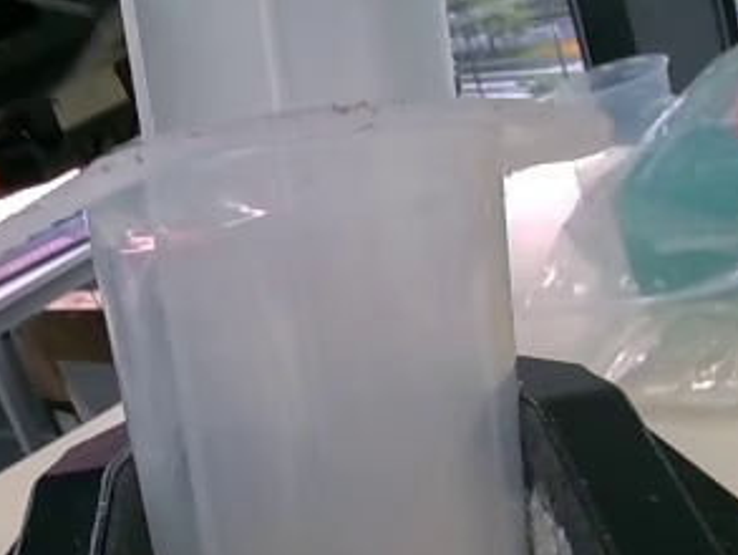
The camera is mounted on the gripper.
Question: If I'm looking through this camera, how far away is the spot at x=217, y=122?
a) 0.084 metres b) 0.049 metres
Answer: a) 0.084 metres

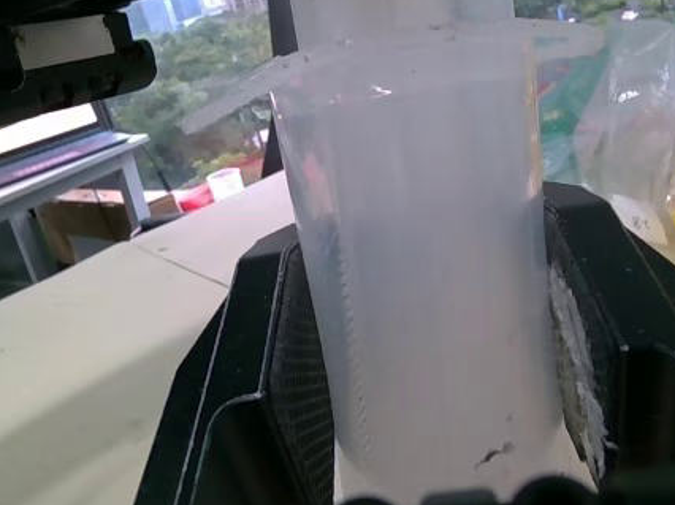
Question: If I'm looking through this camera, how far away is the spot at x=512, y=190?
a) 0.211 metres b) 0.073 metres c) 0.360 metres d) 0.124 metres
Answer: b) 0.073 metres

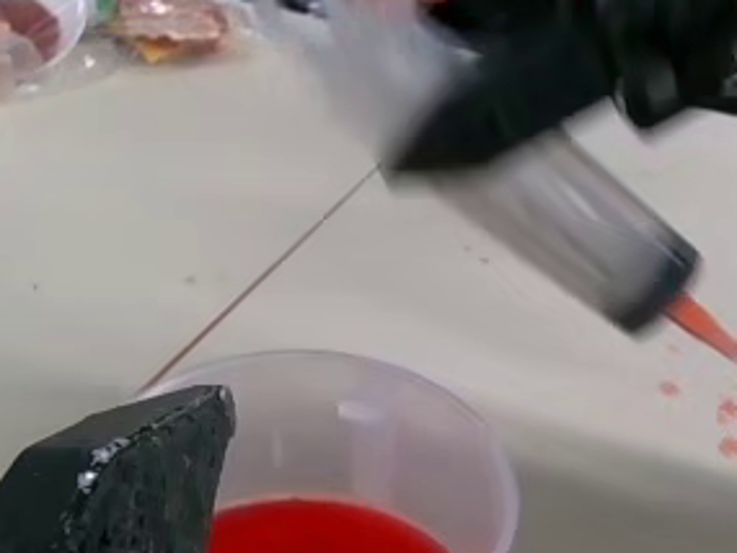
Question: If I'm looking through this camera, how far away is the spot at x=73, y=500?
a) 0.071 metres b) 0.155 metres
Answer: a) 0.071 metres

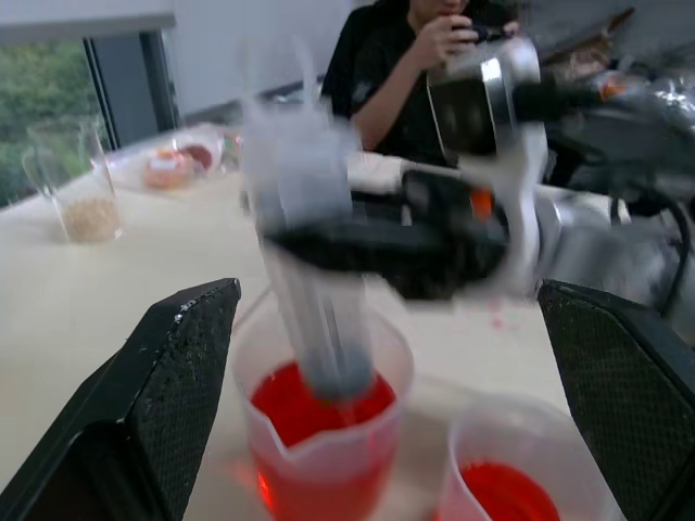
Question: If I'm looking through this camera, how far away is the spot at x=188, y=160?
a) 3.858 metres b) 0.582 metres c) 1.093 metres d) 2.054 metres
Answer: b) 0.582 metres

